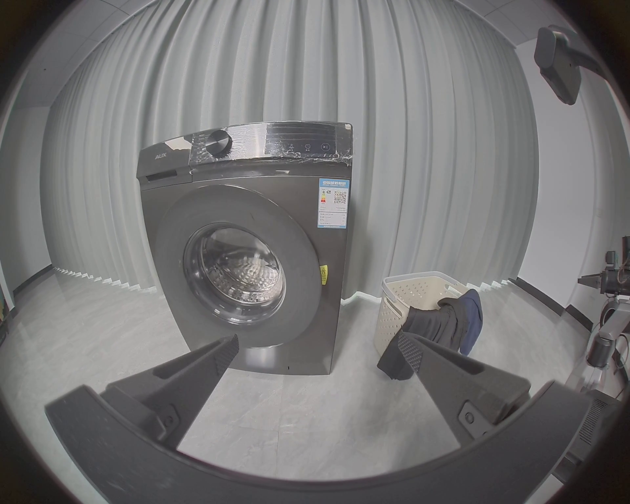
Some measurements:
Which has more distance from the camera: point x=434, y=324 or point x=393, y=334?
Point x=393, y=334

I'd like the distance from the camera to point x=252, y=204.
13.2 inches

Can you estimate how far point x=311, y=229 is from point x=393, y=334?
20.7 inches

Depth reading at point x=352, y=271?
40.5 inches

Hey, which is nearer the camera, point x=422, y=178 or point x=332, y=288?
Point x=332, y=288

Camera distance of point x=311, y=229?
15.5 inches

